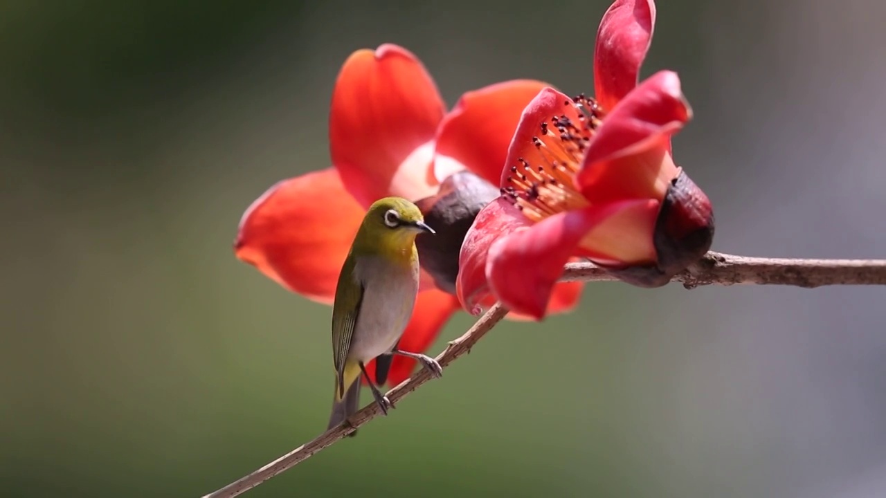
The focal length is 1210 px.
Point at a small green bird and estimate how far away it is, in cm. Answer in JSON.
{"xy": [375, 301], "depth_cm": 45.7}
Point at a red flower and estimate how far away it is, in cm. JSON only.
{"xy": [378, 167], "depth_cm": 48.3}
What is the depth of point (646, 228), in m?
0.37
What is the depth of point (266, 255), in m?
0.48
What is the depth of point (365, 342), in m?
0.48
